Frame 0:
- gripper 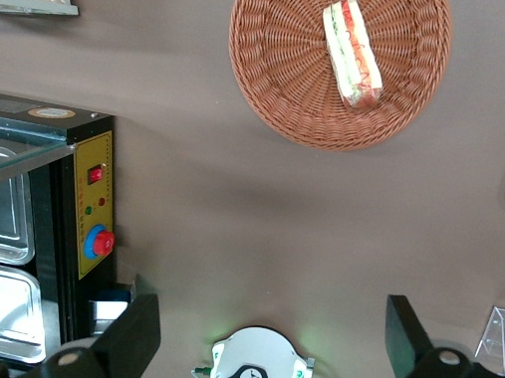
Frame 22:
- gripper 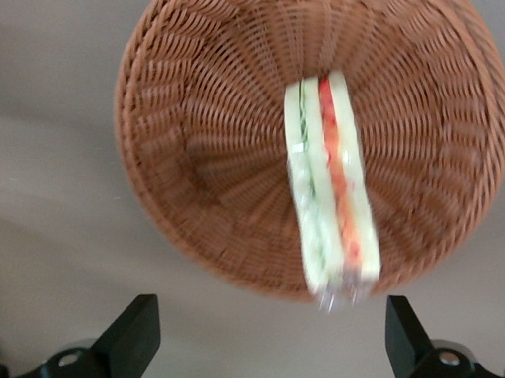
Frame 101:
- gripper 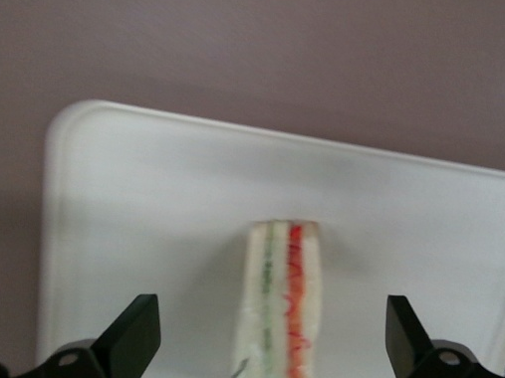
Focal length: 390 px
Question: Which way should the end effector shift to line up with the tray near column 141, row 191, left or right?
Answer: left

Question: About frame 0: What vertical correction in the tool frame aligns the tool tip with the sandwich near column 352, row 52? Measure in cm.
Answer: 15.2 cm up

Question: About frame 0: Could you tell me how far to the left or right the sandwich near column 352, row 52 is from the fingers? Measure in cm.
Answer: 7.2 cm to the right

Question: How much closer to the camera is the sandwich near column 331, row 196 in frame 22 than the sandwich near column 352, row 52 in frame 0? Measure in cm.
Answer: 21.4 cm

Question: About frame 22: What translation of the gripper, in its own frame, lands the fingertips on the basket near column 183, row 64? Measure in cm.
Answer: 8.2 cm to the left; 11.6 cm up; 16.1 cm forward

